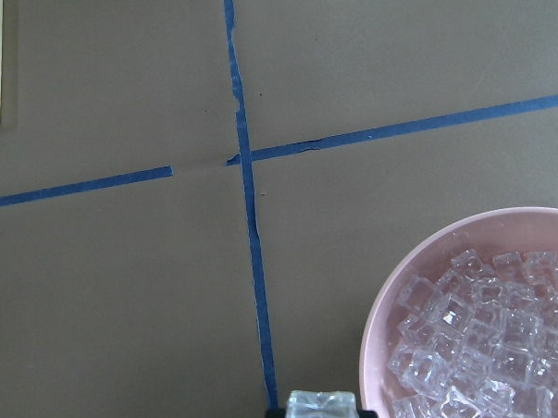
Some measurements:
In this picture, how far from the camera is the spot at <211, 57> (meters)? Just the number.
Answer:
0.420
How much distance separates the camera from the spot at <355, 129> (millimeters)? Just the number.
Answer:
383
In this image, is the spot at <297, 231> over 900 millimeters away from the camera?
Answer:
No
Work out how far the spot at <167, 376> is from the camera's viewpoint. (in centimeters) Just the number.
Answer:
37.9
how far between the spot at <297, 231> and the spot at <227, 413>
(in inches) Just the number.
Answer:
6.5
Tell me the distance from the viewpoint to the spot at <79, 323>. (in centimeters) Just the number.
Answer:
40.2
